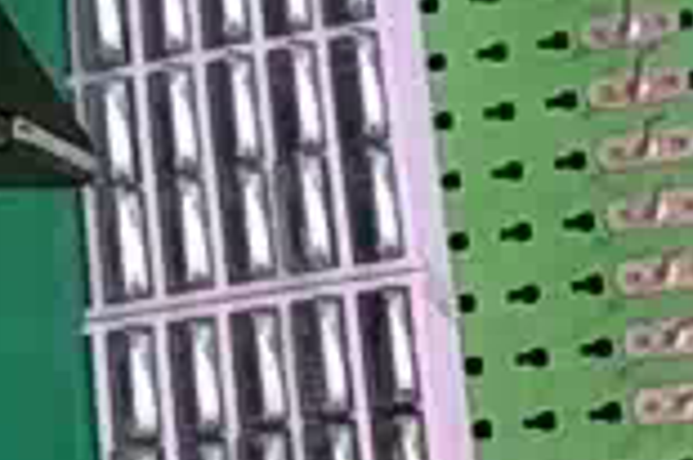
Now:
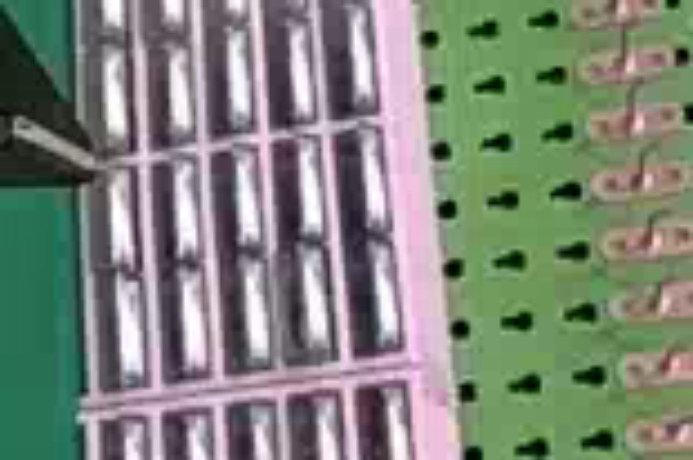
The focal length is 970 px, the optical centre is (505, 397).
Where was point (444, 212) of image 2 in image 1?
[441, 123]
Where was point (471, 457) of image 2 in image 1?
[472, 367]
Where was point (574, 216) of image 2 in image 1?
[570, 126]
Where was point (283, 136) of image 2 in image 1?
[278, 44]
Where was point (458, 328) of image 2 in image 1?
[457, 239]
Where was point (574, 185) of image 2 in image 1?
[570, 94]
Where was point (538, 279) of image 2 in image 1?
[536, 189]
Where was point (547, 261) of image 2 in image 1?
[545, 171]
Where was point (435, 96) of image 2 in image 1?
[430, 6]
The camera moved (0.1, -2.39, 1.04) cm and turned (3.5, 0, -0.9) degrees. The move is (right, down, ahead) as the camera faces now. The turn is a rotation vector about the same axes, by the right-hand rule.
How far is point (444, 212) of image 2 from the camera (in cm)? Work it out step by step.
Match in image 1: (441, 123)
Lens distortion: small
Corrected for the turn = (441, 123) rotated by (-3.5, 0, 0.9) degrees = (446, 185)
Parallax in y = 185 − 212 = -27 px
Pixels from centre = 185 − 397 = -212 px
Depth = (focal length × move down − pixels from centre × move ahead) / parallax = (970 × (-2.39) − (-212) × 1.04) / (-27) = (-2318.3 − (-220.48)) / (-27) = -2097.82 / (-27) = 77.7 cm
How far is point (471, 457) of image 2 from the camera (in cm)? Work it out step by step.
Match in image 1: (472, 367)
Lens distortion: small
Corrected for the turn = (472, 367) rotated by (-3.5, 0, 0.9) degrees = (472, 426)
Parallax in y = 426 − 457 = -31 px
Pixels from centre = 426 − 397 = 29 px
Depth = (focal length × move down − pixels from centre × move ahead) / parallax = (970 × (-2.39) − 29 × 1.04) / (-31) = (-2318.3 − 30.16) / (-31) = -2348.46 / (-31) = 75.8 cm
